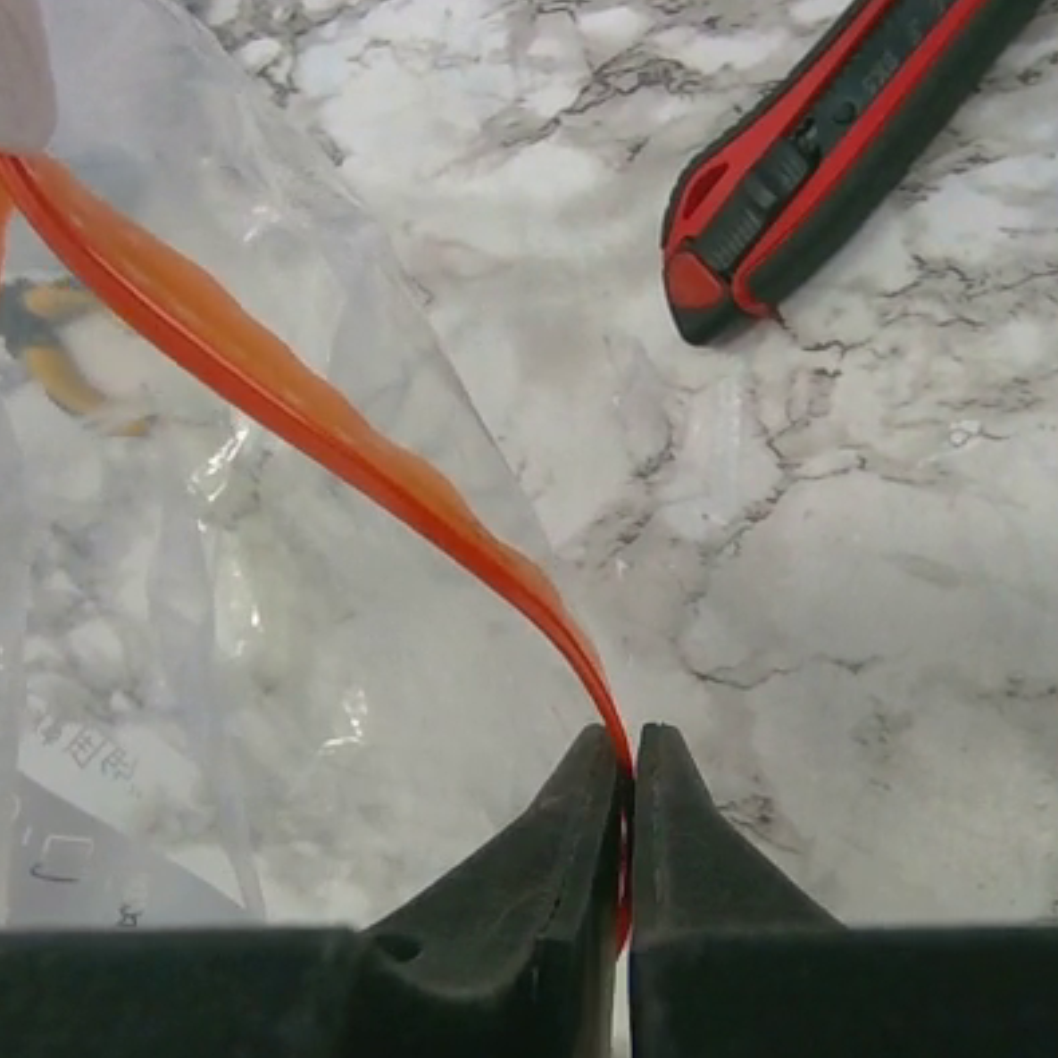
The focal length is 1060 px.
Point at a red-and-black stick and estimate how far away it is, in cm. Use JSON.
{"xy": [858, 127], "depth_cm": 23.1}
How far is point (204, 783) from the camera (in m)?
0.411
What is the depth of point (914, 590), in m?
0.250
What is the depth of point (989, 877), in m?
0.246
